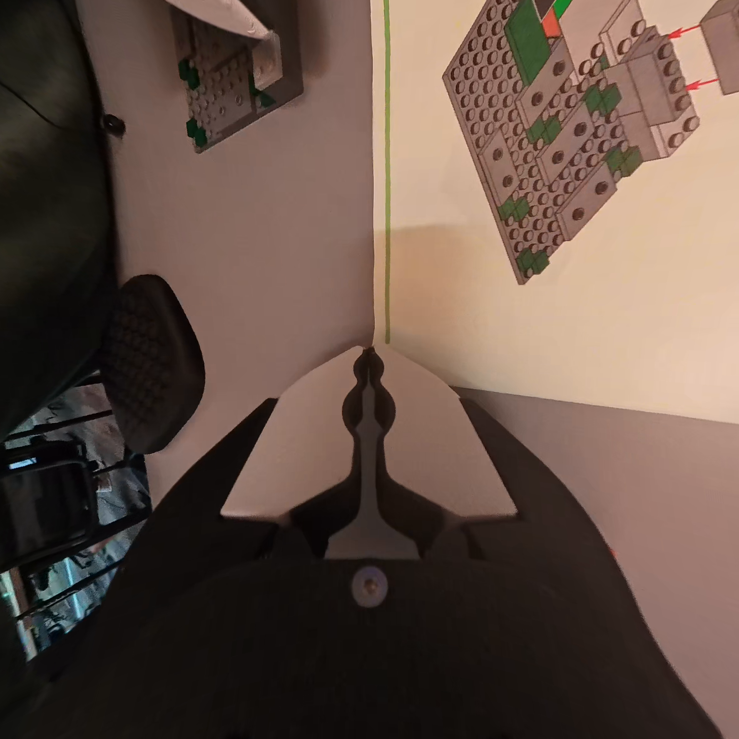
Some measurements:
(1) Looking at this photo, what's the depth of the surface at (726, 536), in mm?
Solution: 97
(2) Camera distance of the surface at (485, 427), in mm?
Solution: 86
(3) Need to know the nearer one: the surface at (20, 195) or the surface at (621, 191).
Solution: surface at (621, 191)
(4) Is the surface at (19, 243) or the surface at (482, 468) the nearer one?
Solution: surface at (482, 468)
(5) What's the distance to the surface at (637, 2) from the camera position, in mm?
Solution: 86
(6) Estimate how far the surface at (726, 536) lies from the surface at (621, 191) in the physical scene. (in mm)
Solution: 112
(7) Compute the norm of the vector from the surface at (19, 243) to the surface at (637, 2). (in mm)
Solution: 363
